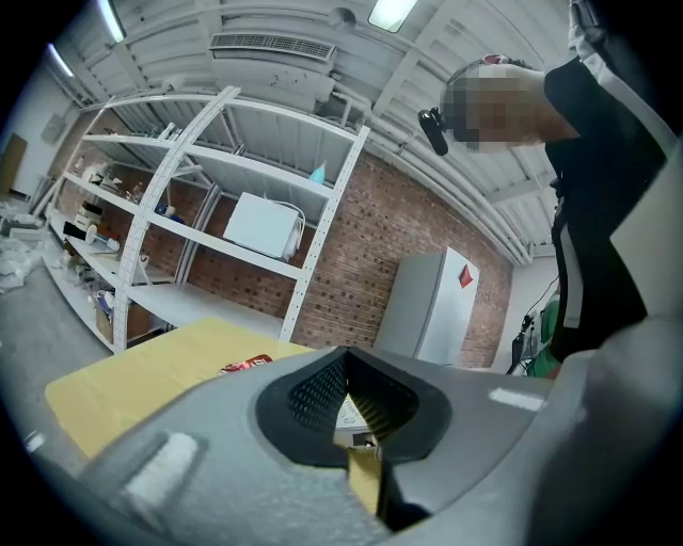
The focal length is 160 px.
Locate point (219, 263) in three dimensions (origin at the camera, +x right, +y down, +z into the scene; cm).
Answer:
(-102.5, -2.1, 113.0)

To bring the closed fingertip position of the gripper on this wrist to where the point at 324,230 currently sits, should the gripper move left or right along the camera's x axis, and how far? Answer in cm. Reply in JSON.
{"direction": "left", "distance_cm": 9.7}

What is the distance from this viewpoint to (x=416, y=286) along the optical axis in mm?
1217

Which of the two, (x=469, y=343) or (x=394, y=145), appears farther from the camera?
(x=469, y=343)

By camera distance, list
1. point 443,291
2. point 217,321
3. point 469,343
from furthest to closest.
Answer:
point 469,343, point 443,291, point 217,321

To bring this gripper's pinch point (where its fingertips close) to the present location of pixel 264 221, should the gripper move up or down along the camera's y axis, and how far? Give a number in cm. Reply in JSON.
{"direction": "up", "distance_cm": 26.3}

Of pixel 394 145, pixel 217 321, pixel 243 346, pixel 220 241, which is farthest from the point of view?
pixel 394 145

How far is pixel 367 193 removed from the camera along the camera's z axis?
1.532 metres

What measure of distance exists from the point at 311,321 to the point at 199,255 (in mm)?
1121

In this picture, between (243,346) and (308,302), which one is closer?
(243,346)

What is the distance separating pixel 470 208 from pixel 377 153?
4.627 ft

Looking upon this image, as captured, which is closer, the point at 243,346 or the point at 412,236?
the point at 243,346

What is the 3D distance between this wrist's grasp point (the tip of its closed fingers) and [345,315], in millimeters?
1376

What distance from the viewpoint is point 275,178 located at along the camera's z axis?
0.685 m

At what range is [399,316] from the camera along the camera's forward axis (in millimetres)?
1289

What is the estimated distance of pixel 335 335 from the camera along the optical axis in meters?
1.397

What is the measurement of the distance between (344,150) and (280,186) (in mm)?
486

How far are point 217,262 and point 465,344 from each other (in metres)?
3.226

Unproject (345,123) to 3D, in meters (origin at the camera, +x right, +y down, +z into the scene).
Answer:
(0.012, -1.407, 1.266)

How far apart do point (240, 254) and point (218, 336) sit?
35.1 centimetres

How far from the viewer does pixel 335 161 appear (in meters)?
1.032

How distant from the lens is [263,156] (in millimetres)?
1167

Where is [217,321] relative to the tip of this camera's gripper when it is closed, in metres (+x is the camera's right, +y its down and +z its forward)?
(-0.493, 0.158, 0.395)

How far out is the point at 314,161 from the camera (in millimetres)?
1100

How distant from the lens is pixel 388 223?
5.215 feet

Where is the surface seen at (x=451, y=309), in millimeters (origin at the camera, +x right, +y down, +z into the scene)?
(804, 324, 1047)

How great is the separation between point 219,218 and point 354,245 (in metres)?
1.206
